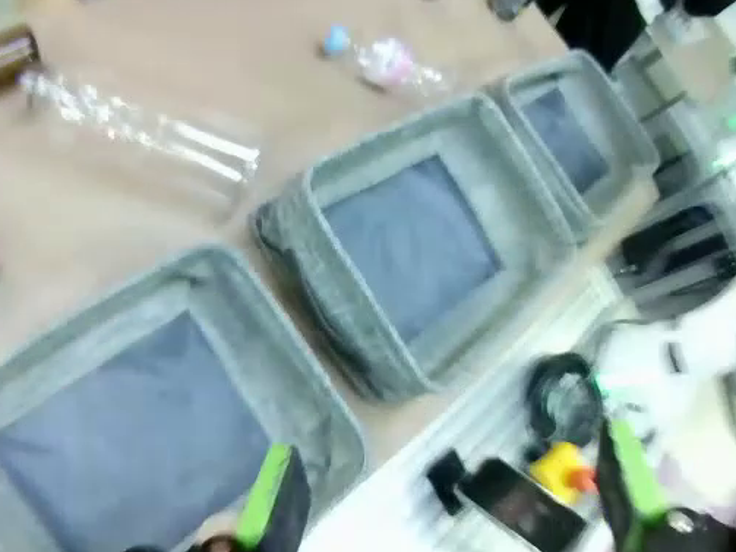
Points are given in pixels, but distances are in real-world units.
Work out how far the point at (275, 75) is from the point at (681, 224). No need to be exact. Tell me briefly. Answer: Just about 201 cm.
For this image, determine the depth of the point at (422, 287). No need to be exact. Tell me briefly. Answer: It's about 55 cm away.
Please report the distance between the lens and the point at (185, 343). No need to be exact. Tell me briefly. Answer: It's 42 cm away.
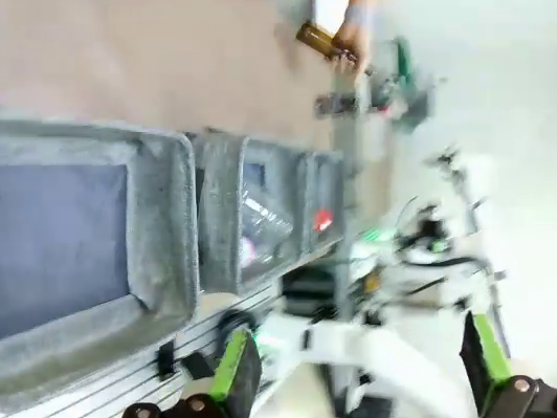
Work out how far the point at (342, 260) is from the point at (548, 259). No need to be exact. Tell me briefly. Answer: Just about 219 cm.
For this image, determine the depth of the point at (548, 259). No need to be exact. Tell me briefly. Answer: It's about 275 cm away.
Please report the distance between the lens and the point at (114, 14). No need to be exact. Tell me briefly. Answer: It's 39 cm away.
